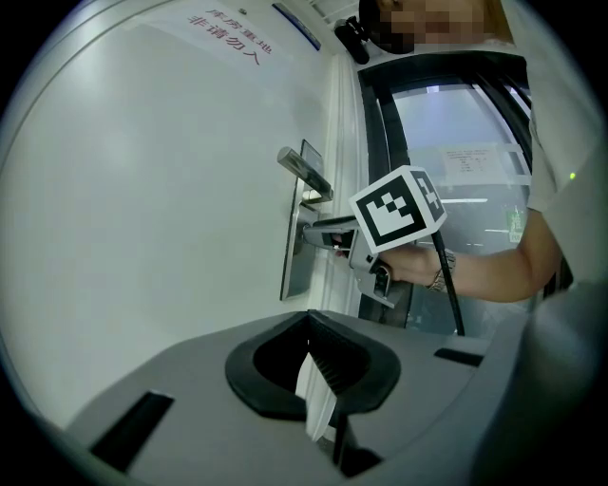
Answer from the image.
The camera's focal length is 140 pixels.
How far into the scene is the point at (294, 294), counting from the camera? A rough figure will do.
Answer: 26 centimeters
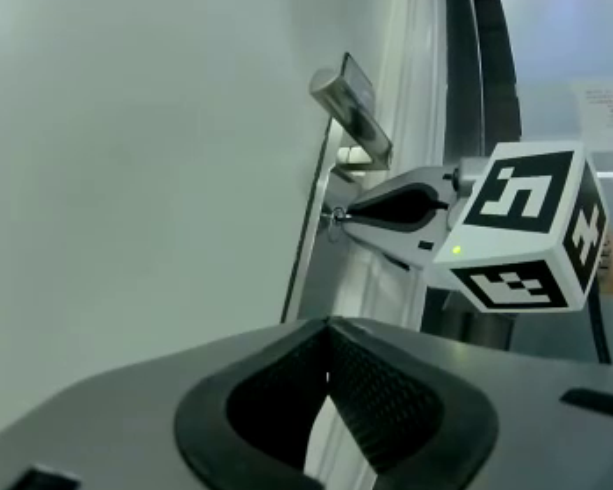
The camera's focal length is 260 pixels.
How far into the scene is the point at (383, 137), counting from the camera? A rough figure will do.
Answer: 21 centimeters
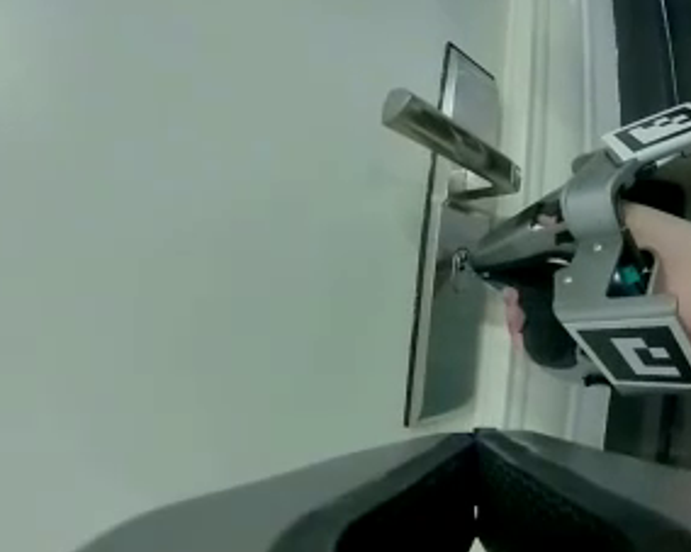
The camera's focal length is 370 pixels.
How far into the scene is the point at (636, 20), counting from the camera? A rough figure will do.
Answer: 47 centimeters
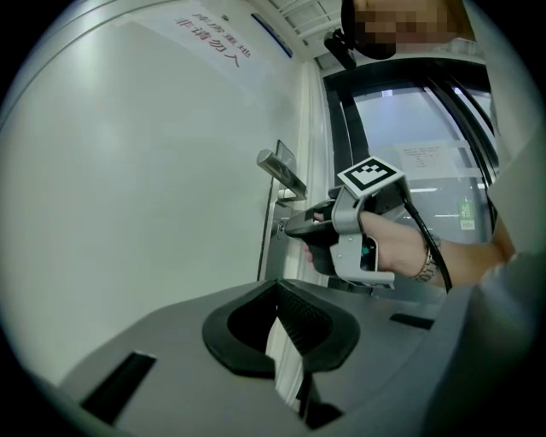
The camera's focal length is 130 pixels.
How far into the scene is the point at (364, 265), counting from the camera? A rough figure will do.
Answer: 11 centimeters
